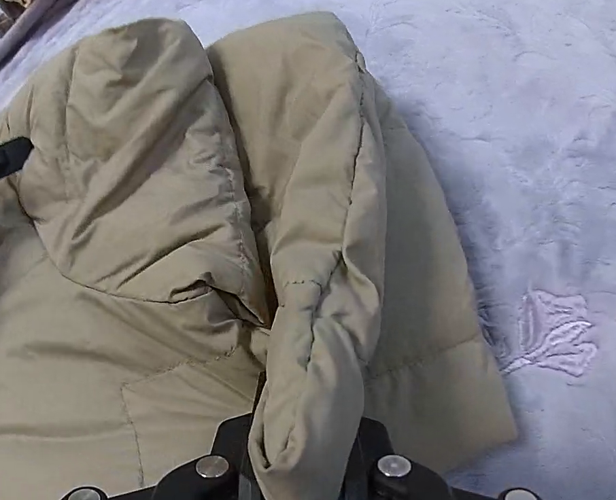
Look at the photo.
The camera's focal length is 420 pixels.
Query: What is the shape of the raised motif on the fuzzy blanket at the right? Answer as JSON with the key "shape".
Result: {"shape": "flower"}
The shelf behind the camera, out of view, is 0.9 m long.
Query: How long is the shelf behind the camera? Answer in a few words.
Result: 0.9 m long
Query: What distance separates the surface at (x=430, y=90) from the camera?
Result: 10.5 inches
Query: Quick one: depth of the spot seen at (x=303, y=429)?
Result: 3.1 inches
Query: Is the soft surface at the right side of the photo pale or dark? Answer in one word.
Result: Pale
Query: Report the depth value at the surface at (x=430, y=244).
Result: 7.3 inches
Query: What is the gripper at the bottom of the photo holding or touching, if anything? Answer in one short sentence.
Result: It is touching part of a tan padded jacket.
